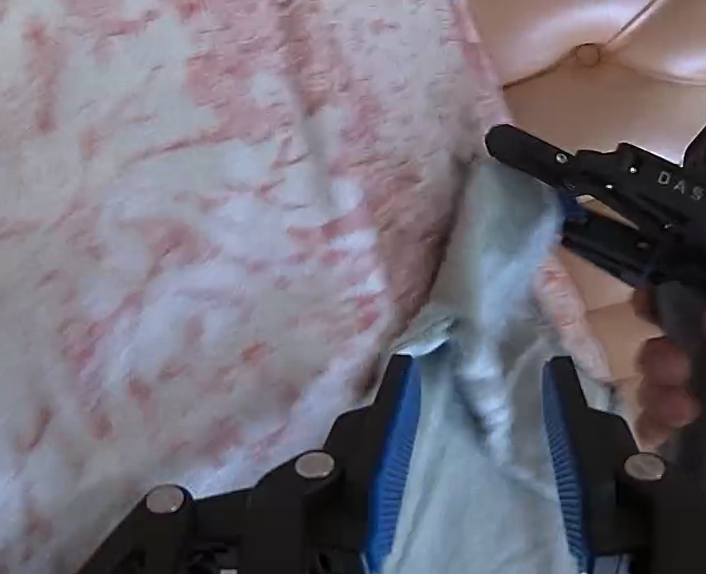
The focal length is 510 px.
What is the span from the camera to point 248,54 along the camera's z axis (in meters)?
0.12

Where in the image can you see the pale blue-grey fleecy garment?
(475,556)

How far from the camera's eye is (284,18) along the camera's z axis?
0.14 m

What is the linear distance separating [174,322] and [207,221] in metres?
0.02

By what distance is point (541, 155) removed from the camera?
240 millimetres

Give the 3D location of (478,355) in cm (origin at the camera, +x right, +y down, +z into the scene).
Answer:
(4.8, 2.7, 19.3)

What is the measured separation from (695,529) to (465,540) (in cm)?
13.9

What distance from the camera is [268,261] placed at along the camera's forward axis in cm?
12.8

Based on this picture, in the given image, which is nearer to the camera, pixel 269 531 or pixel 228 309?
pixel 269 531

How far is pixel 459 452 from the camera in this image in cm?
19.1

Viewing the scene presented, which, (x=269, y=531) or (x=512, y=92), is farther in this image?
(x=512, y=92)

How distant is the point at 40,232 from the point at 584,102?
439 mm

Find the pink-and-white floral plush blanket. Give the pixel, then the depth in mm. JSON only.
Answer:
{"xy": [103, 99], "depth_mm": 87}

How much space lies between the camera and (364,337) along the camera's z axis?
163 millimetres

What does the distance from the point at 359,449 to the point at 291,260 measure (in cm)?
6.0

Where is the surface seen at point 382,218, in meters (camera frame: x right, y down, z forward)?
(0.010, -0.024, 0.182)

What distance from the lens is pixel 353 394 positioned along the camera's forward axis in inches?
6.03

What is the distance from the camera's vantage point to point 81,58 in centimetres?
8.2
